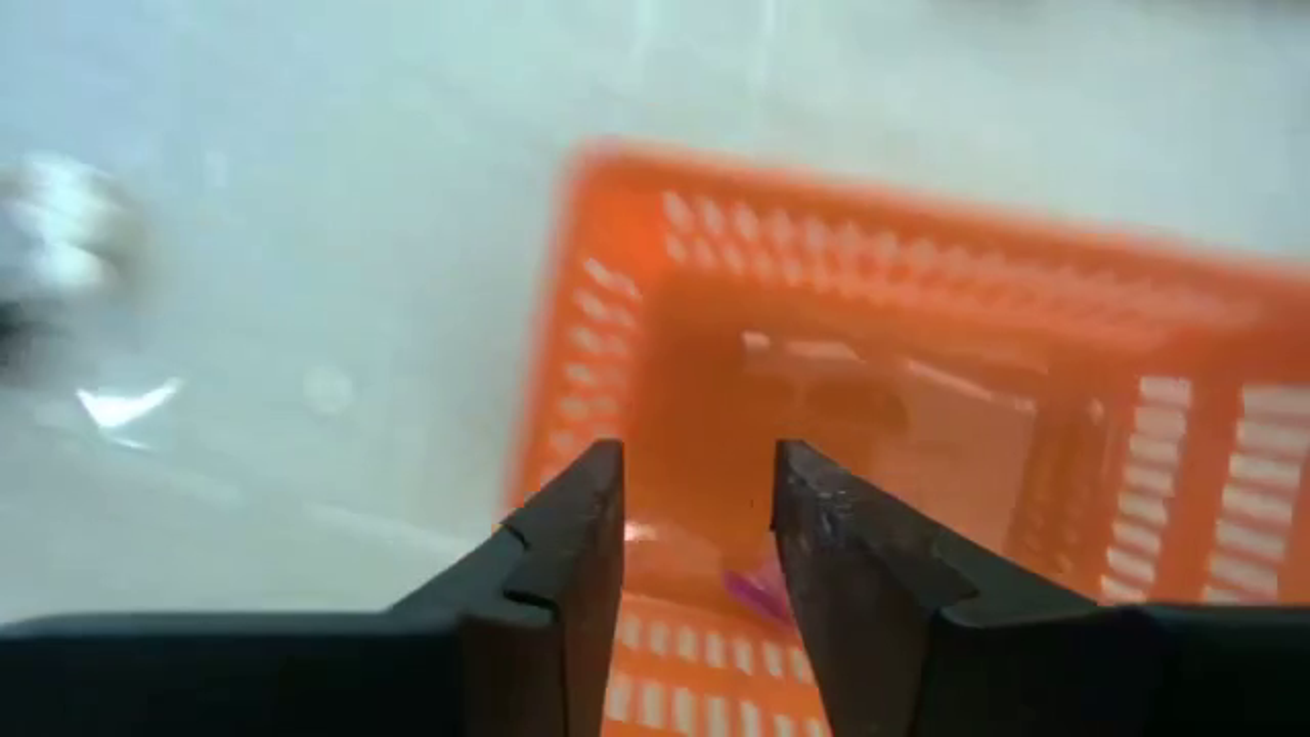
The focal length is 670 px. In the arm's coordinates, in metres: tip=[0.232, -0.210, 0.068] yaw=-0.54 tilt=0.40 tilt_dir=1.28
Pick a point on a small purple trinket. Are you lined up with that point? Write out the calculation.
Small purple trinket: at (756, 594)
Going straight down, the gripper lands at: (718, 444)
Error right in the picture ≈ 0.010 m
Error up in the picture ≈ -0.038 m
Picture right, in the arm's axes = (cos(yaw), sin(yaw)) = (cos(-0.54), sin(-0.54)) = (0.858, -0.514)
Picture up, in the arm's axes = (-sin(yaw), cos(yaw)) = (0.514, 0.858)
Move = error right × picture right + error up × picture up = 0.010 × (0.858, -0.514) + (-0.038) × (0.514, 0.858) = (-0.011, -0.038) m
New position = tip + move = (0.232, -0.210) + (-0.011, -0.038) = (0.221, -0.248) m
Length of the move = √((-0.011)² + (-0.038)²) = 0.040 m
Lined up (within 0.02 m)? 0.040 ≥ 0.02, so no
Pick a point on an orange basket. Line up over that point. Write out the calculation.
Orange basket: at (924, 410)
Going straight down, the gripper lands at: (718, 444)
Error right in the picture ≈ 0.053 m
Error up in the picture ≈ 0.009 m
Picture right, in the arm's axes = (cos(yaw), sin(yaw)) = (cos(-0.54), sin(-0.54)) = (0.858, -0.514)
Picture up, in the arm's axes = (-sin(yaw), cos(yaw)) = (0.514, 0.858)
Move = error right × picture right + error up × picture up = 0.053 × (0.858, -0.514) + 0.009 × (0.514, 0.858) = (0.050, -0.020) m
New position = tip + move = (0.232, -0.210) + (0.050, -0.020) = (0.282, -0.230) m
Length of the move = √(0.050² + (-0.020)²) = 0.054 m
Lined up already (within 0.02 m)? 0.054 ≥ 0.02, so no
